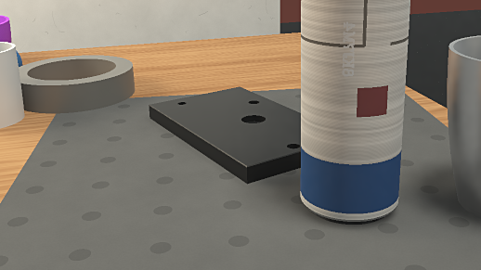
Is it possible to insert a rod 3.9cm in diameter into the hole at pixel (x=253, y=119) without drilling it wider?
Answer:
no
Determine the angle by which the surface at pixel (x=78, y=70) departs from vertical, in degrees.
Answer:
0
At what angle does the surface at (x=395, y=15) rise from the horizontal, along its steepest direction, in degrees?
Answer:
90
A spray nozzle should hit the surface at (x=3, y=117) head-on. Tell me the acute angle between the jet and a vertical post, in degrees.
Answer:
88
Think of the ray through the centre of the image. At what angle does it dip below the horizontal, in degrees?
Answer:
21
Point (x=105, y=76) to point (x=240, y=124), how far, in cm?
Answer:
14.8
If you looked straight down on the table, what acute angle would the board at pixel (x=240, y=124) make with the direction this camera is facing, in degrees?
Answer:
31
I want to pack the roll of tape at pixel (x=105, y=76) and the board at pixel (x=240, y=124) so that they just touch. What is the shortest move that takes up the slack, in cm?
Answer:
5.2
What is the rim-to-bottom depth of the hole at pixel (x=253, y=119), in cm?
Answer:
0.5
